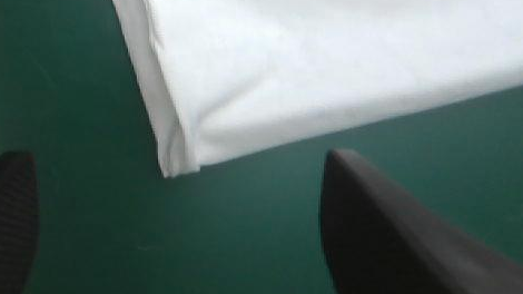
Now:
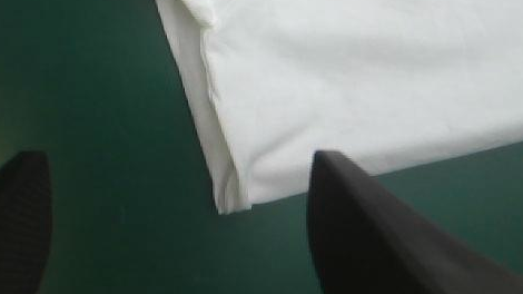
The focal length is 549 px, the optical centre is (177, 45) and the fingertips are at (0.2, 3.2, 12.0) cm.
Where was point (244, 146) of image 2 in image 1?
[191, 101]
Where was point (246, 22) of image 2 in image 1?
out of view
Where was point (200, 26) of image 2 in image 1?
out of view
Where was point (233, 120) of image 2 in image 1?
[178, 72]
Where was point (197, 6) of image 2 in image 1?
out of view
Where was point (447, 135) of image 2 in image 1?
[414, 87]
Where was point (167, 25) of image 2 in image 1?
out of view
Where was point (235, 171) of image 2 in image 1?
[181, 130]
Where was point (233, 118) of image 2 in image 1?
[178, 69]
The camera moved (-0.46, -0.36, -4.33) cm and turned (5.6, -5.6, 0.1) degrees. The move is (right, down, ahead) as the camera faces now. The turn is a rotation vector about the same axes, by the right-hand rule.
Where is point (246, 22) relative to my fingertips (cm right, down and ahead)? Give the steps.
Match in image 1: out of view, so can't triangulate
Depth by eye ≈ 28.8 cm
Right of the camera = (x − centre x) × depth / focal length = (246 − 177) × 28.8 / 549 = 3.6 cm
Down from the camera = (y − centre y) × depth / focal length = (22 − 45) × 28.8 / 549 = -1.2 cm
Offset = (right, down, depth) − fingertips = (3.6, -1.2, 28.8) − (0.2, 3.2, 12.0) = (3.4, -4.4, 16.8) cm
Would closing now pinch that exact spot? no
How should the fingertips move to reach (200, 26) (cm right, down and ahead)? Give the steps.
Match in image 1: out of view, so can't triangulate
Depth by eye ≈ 28.1 cm
Right of the camera = (x − centre x) × depth / focal length = (200 − 177) × 28.1 / 549 = 1.2 cm
Down from the camera = (y − centre y) × depth / focal length = (26 − 45) × 28.1 / 549 = -1.0 cm
Offset = (right, down, depth) − fingertips = (1.2, -1.0, 28.1) − (0.2, 3.2, 12.0) = (1.0, -4.2, 16.1) cm
Would closing now pinch that exact spot? no
